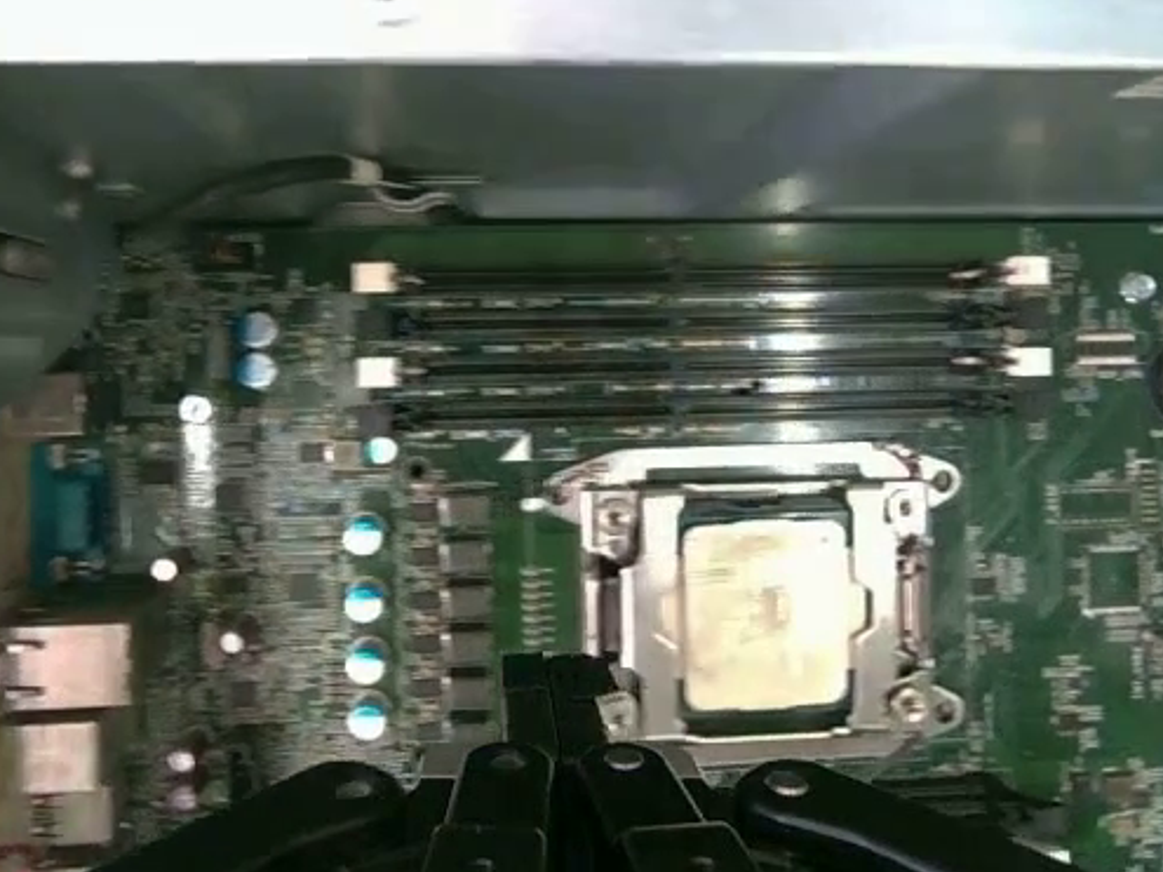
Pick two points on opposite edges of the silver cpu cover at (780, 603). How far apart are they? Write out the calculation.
True size ≈ 8.1 cm
Endpoints: (585, 610), (927, 599)
Apparent size = sqrt((927 - 585)^2 + (610 - 599)^2) = 342 px
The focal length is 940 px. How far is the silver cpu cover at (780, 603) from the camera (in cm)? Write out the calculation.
Depth = focal length * true size / apparent size = 940 * 8.1 / 342 = 22.3 cm
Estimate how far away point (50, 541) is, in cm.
19.9
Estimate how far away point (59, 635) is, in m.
0.181
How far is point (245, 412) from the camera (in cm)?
21.3
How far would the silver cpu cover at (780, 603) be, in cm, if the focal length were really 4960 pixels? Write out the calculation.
Depth = focal length * true size / apparent size = 4960 * 8.1 / 342 = 117.5 cm
